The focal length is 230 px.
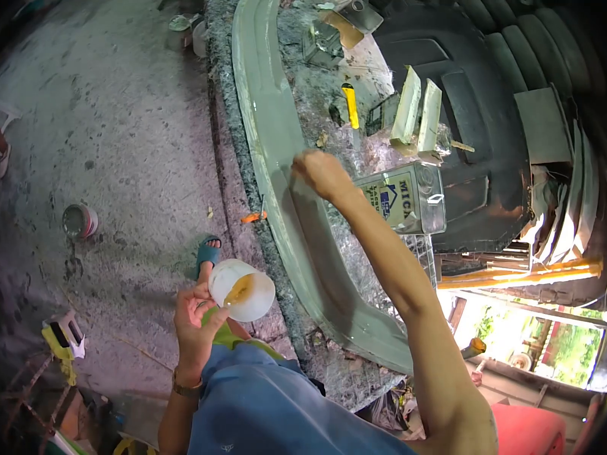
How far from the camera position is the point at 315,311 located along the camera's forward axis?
0.57m

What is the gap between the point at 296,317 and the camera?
0.57 m

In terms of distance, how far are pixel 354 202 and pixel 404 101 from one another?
1.289ft

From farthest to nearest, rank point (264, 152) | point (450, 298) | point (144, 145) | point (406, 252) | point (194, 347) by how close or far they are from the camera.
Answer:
1. point (450, 298)
2. point (144, 145)
3. point (264, 152)
4. point (406, 252)
5. point (194, 347)

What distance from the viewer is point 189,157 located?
115.9 cm

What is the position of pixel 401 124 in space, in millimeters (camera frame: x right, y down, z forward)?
(255, -267, 524)

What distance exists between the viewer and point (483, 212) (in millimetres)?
1158

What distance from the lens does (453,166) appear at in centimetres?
125.3

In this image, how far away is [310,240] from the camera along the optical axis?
1.821 ft

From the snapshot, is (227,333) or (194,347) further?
(227,333)

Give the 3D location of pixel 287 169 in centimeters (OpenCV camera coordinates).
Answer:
(-3.6, -13.8, 53.8)

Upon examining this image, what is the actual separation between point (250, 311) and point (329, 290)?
269 mm

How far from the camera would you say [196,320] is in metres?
0.33

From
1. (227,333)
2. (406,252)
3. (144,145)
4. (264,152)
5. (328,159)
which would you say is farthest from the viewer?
(144,145)

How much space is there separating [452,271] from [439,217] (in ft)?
4.44

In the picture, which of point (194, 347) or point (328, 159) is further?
point (328, 159)

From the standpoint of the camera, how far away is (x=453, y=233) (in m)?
1.31

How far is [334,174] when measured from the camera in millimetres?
384

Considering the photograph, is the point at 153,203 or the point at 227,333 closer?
the point at 227,333

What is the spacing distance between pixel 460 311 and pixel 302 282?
2.70 meters

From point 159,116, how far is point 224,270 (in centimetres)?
127.8

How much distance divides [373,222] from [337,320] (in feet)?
1.08

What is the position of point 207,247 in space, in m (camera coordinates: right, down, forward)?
(-0.522, 0.108, 1.190)
